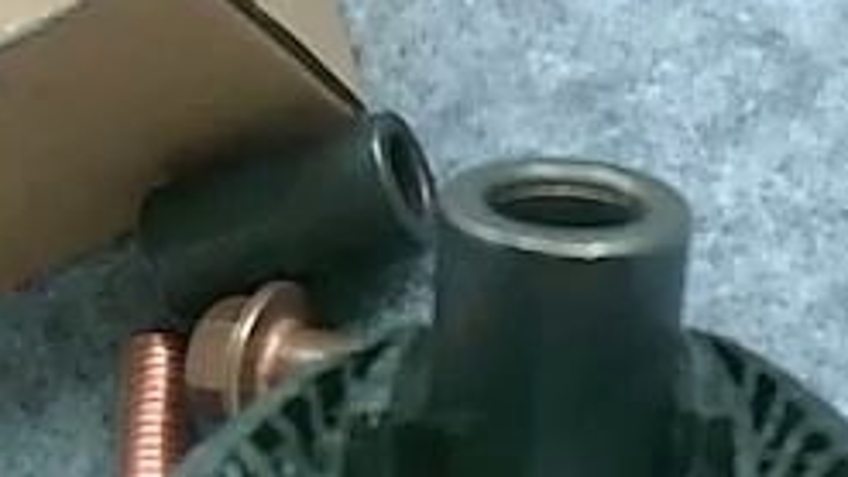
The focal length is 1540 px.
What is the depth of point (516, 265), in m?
0.10
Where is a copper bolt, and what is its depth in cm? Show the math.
Position in the image: (259, 338)
Opposite edges: (187, 380), (307, 314)
Apparent size = sqrt((307 - 187)**2 + (380 - 314)**2) = 137 px
Actual size ~ 1.6 cm
Distance from the camera = focal length * actual size / apparent size = 1540 * 1.6 / 137 = 18.0 cm
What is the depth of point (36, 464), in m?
0.20
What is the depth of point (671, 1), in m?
0.20
